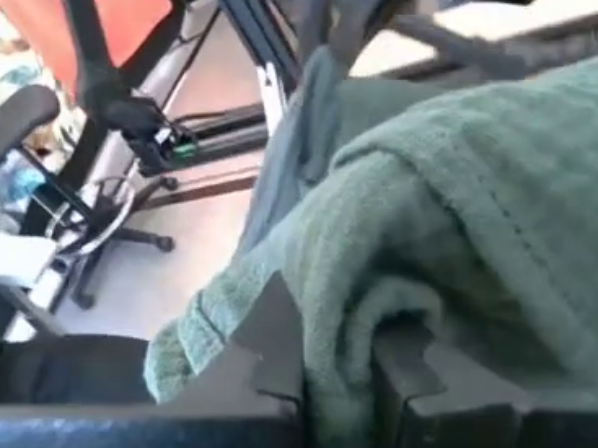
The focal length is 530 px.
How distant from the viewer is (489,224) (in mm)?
96

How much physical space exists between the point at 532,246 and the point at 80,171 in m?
2.727

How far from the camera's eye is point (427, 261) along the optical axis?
0.095 meters

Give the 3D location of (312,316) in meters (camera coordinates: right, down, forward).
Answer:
(0.002, 0.014, 0.082)

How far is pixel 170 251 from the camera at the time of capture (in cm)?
210.5

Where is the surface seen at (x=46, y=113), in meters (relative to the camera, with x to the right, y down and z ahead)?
(-0.903, -0.396, 1.809)

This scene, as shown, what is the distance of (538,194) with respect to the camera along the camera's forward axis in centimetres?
10.0

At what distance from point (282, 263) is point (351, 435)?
0.039 metres

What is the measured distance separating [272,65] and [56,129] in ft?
7.586

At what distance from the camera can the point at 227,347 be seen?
0.072 meters

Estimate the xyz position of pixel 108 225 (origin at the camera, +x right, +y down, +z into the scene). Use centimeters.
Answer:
(-83.7, 0.7, 225.2)

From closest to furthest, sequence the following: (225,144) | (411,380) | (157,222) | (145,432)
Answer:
(145,432), (411,380), (225,144), (157,222)

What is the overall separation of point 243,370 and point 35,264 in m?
0.955

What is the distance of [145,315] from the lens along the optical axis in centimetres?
194.0

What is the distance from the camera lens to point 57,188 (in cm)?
231.0

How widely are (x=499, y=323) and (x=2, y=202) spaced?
2.457 m

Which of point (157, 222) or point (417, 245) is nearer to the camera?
point (417, 245)

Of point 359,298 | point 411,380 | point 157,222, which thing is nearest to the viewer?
point 411,380

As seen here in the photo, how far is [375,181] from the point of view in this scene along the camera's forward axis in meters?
0.096

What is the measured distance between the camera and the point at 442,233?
0.095 meters

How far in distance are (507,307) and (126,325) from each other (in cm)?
201.4

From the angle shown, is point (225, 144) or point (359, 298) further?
point (225, 144)

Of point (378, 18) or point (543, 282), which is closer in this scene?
point (543, 282)
